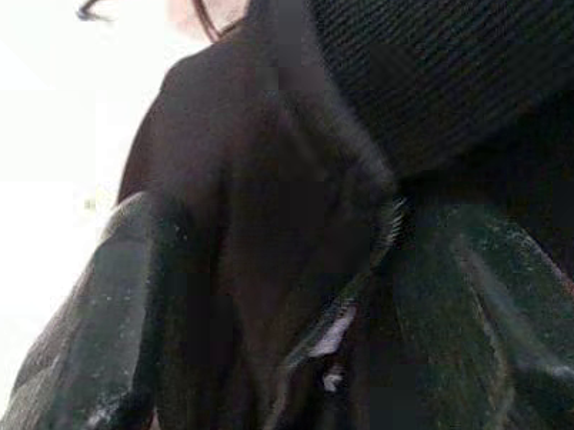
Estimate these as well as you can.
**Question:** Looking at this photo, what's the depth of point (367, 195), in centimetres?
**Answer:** 7.5 cm

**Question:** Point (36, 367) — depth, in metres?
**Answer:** 0.060 m

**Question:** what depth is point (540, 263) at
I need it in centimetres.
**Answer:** 6.9 cm

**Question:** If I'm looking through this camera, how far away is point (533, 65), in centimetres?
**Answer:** 6.7 cm

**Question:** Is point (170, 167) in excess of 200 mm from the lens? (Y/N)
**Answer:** N

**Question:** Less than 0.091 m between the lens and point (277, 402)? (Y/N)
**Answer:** N

